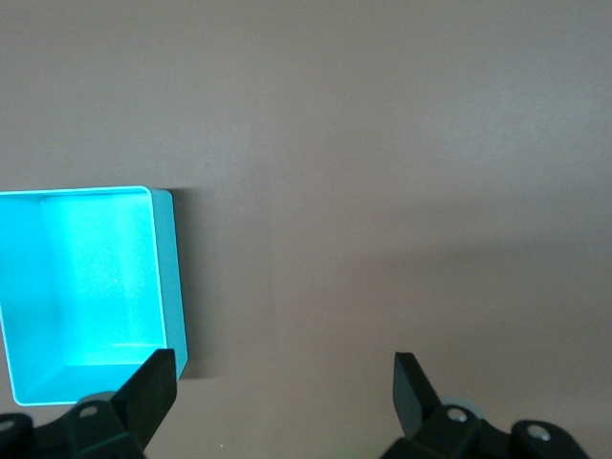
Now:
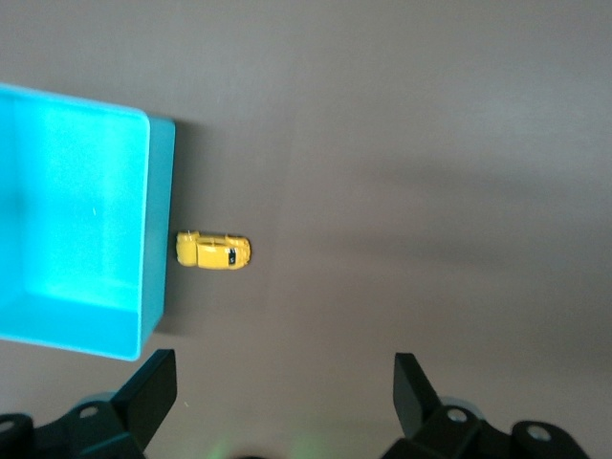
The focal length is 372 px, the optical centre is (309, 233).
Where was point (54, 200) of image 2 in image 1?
[81, 278]
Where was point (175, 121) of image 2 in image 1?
[170, 190]
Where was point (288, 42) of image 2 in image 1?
[248, 110]
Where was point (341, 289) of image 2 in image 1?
[339, 304]
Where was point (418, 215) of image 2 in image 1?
[388, 224]
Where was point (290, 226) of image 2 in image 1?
[282, 257]
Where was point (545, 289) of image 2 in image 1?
[519, 264]
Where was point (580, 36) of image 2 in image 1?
[476, 55]
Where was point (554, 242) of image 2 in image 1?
[512, 221]
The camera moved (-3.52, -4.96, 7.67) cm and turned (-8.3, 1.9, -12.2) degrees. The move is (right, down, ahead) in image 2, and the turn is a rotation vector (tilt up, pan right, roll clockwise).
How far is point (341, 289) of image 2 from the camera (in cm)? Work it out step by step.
In image 1: (339, 304)
Lens distortion: small
Corrected for the turn = (339, 304) rotated by (8.3, -1.9, 12.2) degrees = (317, 253)
Disparity in y = 253 − 289 = -36 px
Pixels from centre = 253 − 233 = 20 px
Depth = (focal length × move down − pixels from centre × move ahead) ÷ disparity = (372 × (-4.96) − 20 × 7.67) ÷ (-36) = (-1845.12 − 153.4) ÷ (-36) = -1998.52 ÷ (-36) = 55.5 cm
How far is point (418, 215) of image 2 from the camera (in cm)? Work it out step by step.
In image 1: (388, 224)
Lens distortion: small
Corrected for the turn = (388, 224) rotated by (8.3, -1.9, 12.2) degrees = (382, 186)
Disparity in x = 382 − 418 = -36 px
Pixels from centre = 382 − 309 = 73 px
Depth = (focal length × move right − pixels from centre × move ahead) ÷ disparity = (372 × (-3.52) − 73 × 7.67) ÷ (-36) = (-1309.44 − 559.91) ÷ (-36) = -1869.35 ÷ (-36) = 51.9 cm
